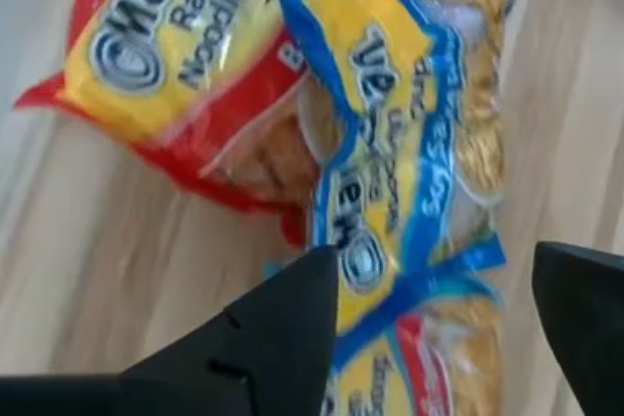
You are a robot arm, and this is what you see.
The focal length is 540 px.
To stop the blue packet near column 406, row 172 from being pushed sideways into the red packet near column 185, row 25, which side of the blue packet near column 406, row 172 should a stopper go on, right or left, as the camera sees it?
Left
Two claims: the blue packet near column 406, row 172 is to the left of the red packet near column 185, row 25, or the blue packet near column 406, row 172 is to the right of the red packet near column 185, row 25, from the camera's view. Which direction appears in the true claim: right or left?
Right
